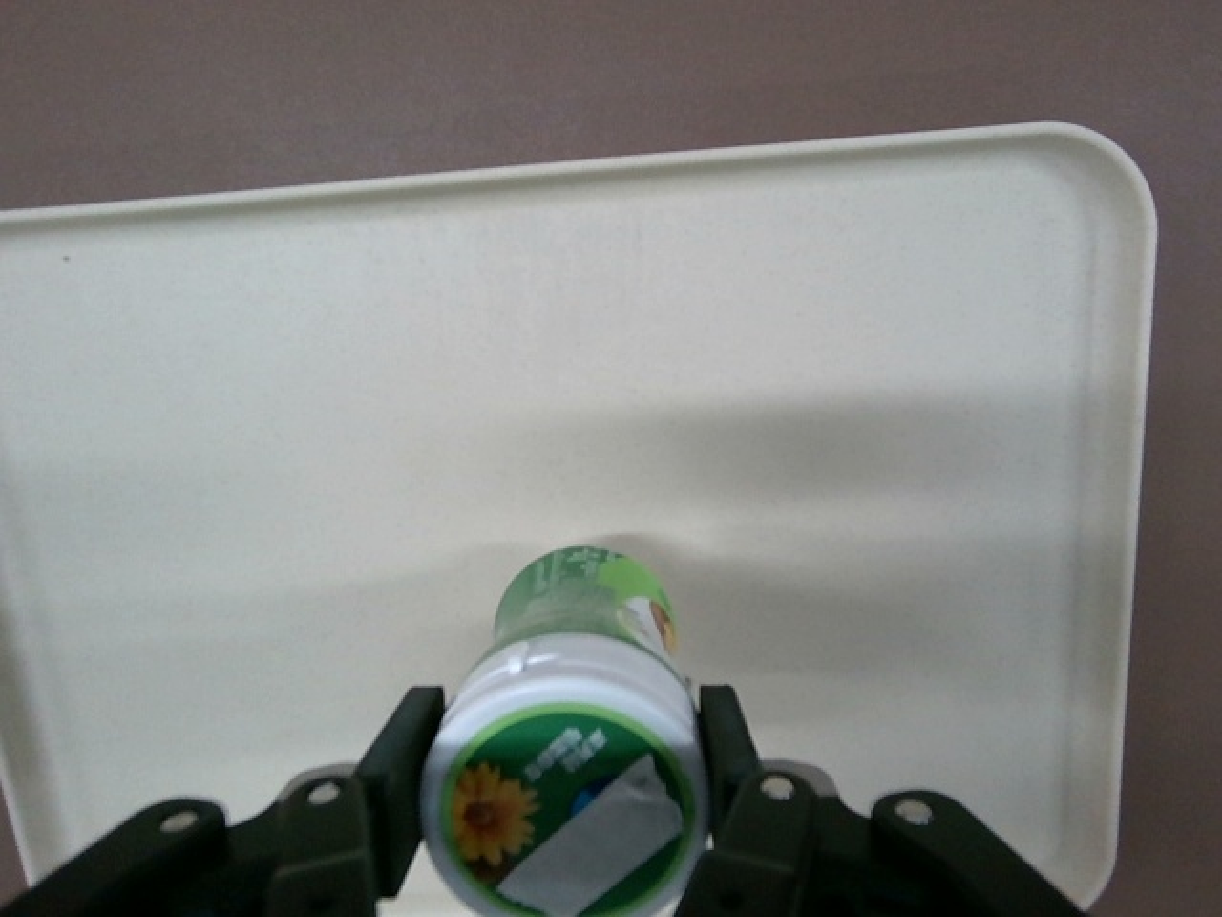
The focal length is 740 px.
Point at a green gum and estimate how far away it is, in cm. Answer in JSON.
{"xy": [566, 768], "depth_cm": 13.0}
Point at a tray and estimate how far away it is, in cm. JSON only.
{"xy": [919, 342], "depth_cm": 22.8}
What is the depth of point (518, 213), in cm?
22.4
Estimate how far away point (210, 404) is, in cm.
23.8
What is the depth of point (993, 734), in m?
0.253
